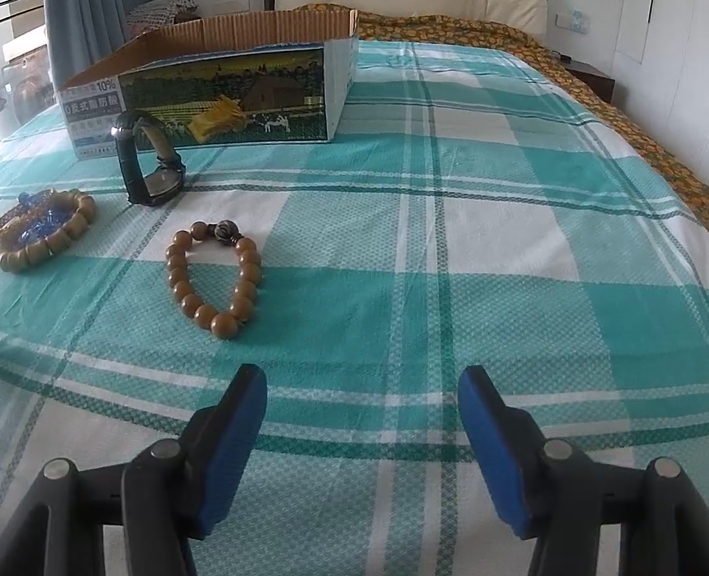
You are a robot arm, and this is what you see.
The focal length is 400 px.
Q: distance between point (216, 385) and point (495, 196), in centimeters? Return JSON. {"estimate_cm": 20.8}
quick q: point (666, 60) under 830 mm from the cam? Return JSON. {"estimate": false}
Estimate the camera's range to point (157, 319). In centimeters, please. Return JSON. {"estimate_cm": 17.7}
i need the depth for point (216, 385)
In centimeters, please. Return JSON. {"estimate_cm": 15.2}
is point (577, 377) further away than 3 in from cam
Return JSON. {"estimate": true}
